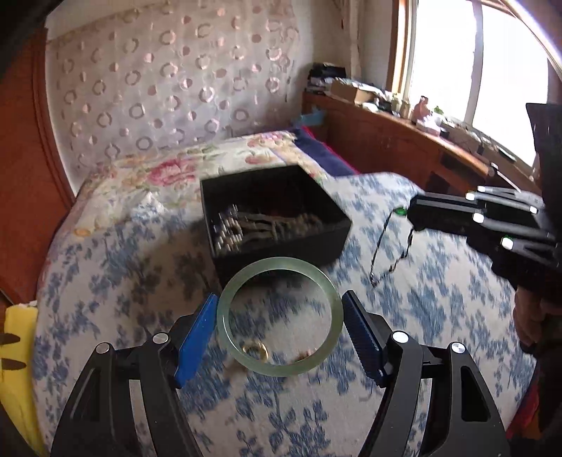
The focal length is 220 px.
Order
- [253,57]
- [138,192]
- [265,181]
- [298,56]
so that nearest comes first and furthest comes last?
[265,181] < [138,192] < [253,57] < [298,56]

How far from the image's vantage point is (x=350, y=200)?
12.37 inches

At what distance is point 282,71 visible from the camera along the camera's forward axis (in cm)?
158.9

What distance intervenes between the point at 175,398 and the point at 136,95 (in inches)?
81.50

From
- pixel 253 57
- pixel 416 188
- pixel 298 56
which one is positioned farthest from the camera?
pixel 298 56

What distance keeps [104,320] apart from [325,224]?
26.4 centimetres

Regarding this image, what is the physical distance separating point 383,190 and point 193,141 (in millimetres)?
1914

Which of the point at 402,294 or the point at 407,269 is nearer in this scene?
the point at 402,294

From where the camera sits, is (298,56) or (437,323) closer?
(437,323)

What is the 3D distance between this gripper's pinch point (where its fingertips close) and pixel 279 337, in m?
0.061

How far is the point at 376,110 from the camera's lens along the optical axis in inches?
51.05

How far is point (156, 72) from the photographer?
1.157m

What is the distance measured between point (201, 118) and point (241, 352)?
2.048 metres

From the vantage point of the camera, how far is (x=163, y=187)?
2.780ft

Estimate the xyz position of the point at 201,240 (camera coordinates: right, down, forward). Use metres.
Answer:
(-0.093, 0.001, 0.243)

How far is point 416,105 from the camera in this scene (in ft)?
3.557

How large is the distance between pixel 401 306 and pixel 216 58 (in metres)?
2.071

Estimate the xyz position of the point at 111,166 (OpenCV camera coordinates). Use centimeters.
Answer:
(-100.4, -43.1, 93.3)

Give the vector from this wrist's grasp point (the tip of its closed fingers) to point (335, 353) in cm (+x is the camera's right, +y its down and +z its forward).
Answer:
(4.6, 6.0, 2.8)

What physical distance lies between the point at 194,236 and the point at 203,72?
1.884 meters

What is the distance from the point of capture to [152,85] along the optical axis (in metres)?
1.213

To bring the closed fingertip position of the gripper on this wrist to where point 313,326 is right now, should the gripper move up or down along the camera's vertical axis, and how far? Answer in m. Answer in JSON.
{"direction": "down", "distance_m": 0.041}

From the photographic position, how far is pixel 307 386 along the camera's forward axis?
138 mm

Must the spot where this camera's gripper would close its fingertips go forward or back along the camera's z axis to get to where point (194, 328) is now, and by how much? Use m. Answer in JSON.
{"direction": "back", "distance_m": 0.049}

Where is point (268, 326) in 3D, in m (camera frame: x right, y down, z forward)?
(-0.011, 0.075, 0.176)

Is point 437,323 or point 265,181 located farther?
point 265,181

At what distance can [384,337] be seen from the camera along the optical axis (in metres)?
0.074
